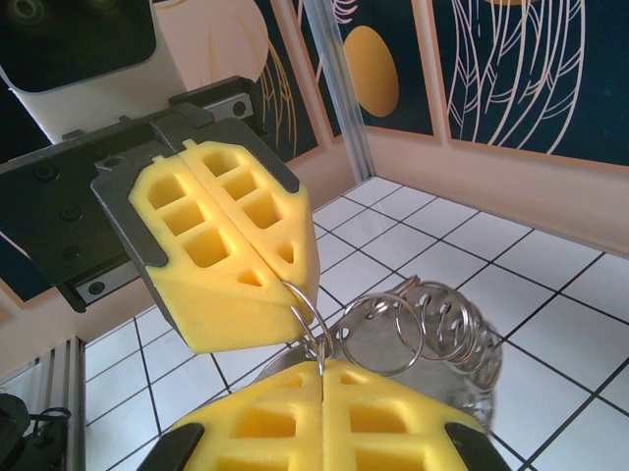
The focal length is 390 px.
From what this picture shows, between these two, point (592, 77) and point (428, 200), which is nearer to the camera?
point (592, 77)

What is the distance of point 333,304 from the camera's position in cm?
59.7

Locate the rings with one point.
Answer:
(423, 325)

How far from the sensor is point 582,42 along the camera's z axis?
1.424 ft

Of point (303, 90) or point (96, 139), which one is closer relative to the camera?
point (96, 139)

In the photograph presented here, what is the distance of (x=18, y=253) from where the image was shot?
2.187 ft

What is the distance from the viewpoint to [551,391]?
38.8 cm

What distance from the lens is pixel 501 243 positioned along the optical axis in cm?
58.7

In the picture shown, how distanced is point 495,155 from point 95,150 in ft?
2.028

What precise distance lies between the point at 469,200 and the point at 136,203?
2.234 feet

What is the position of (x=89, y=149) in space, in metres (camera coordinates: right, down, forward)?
(-0.073, -0.029, 0.126)

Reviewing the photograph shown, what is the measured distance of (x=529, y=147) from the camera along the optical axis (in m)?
0.558

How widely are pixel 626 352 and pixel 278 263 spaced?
1.498 feet

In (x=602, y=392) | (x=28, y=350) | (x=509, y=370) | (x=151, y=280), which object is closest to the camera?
(x=151, y=280)

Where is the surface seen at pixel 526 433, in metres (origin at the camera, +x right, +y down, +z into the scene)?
(0.201, 0.184, 0.364)

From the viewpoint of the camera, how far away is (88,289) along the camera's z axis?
152 millimetres

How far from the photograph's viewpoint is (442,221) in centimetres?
68.4

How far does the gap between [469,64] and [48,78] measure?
0.585 m
